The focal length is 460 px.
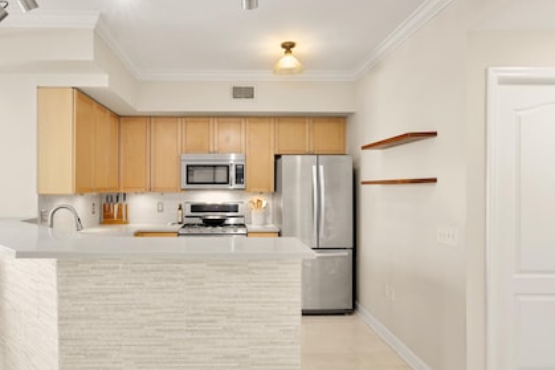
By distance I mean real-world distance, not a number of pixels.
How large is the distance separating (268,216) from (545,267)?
10.5 feet

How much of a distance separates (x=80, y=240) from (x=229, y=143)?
3173 mm

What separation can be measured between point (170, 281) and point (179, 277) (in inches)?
1.8

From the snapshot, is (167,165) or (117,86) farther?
(167,165)

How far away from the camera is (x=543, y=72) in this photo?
2.82 meters

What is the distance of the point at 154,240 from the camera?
2.07 metres

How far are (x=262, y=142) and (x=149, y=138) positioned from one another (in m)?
1.31

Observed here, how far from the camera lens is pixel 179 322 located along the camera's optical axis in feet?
6.79

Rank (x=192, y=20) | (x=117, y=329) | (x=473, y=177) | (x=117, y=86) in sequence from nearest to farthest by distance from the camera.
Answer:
(x=117, y=329)
(x=473, y=177)
(x=192, y=20)
(x=117, y=86)

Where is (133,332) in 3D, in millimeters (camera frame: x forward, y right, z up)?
(2052, -665, -676)

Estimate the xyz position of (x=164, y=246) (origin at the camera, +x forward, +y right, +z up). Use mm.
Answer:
(2035, -512, -276)

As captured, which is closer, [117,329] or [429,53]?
[117,329]

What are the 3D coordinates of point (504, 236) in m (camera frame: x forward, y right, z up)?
(2.88, 1.35, -0.31)

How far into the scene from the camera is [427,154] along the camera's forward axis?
329 cm

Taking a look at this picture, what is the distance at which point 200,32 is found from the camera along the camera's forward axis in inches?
142

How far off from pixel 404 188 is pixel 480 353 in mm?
1322

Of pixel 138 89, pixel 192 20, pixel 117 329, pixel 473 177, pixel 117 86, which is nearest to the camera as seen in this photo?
pixel 117 329

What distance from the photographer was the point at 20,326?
2.38 meters

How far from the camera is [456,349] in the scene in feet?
9.48

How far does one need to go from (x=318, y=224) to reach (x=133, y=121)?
241 cm

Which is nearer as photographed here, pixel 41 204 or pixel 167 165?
pixel 41 204

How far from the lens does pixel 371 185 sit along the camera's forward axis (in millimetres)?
4557

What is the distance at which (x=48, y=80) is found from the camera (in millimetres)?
3580
